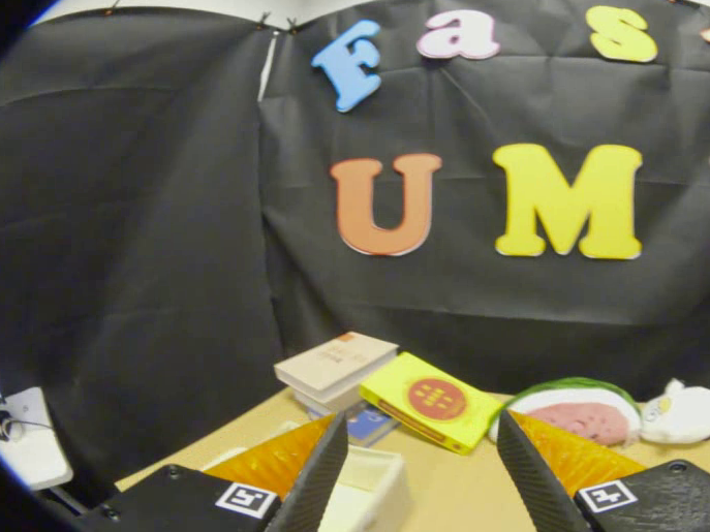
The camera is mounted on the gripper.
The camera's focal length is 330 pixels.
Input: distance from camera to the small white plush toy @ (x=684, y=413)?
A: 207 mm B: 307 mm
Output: B: 307 mm
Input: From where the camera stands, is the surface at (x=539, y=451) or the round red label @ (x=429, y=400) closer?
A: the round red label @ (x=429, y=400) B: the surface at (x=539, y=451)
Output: B: the surface at (x=539, y=451)
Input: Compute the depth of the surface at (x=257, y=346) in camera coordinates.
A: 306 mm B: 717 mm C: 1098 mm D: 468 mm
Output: C: 1098 mm
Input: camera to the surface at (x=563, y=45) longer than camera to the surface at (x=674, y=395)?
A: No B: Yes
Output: B: Yes
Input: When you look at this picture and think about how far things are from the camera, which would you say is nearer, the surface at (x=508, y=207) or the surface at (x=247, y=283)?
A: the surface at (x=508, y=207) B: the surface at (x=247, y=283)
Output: A: the surface at (x=508, y=207)
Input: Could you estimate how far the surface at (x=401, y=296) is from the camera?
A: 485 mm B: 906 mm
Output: B: 906 mm
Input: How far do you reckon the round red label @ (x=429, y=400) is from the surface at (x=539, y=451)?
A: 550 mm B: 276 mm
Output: A: 550 mm
